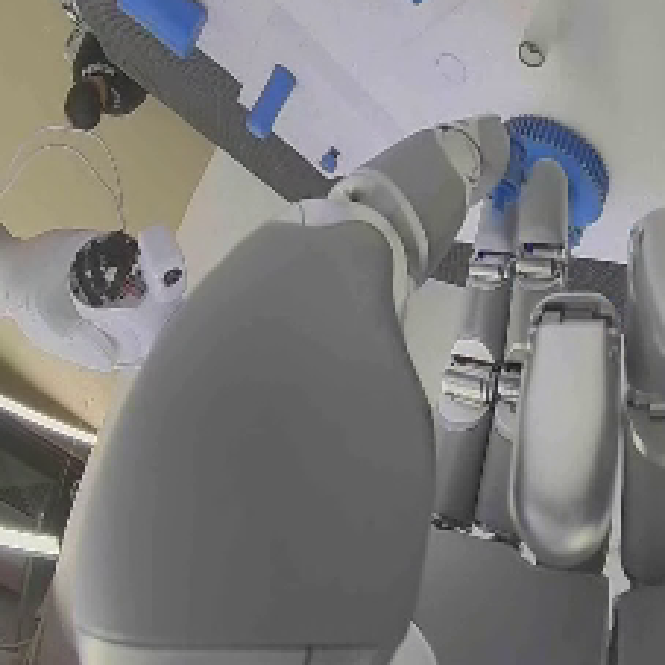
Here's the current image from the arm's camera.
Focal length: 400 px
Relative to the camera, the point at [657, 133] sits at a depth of 4.1 inches.
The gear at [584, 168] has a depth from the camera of 5.2 inches.
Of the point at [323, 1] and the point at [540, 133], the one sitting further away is the point at [323, 1].
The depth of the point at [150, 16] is 9.0 inches.
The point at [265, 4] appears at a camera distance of 7.7 inches.
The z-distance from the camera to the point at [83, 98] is 62.5 inches.
